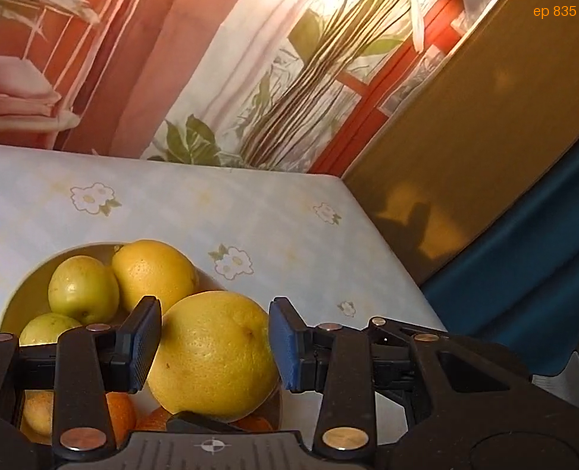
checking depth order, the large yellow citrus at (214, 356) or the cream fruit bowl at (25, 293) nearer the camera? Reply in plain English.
It looks like the large yellow citrus is nearer.
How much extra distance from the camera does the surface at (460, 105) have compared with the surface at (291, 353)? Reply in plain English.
Looks like 60 cm.
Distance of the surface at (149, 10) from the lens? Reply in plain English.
It's about 38 cm away.
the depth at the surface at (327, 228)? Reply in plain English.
I'd say 54 cm.
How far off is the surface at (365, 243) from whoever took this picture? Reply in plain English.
That's 58 cm.
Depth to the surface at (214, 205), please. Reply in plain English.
About 44 cm from the camera.
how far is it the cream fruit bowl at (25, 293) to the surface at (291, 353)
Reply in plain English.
About 20 cm, straight-line.
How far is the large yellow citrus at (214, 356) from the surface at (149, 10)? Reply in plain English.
Around 37 cm, point to point.
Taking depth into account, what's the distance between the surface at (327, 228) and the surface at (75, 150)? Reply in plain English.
My estimate is 32 cm.
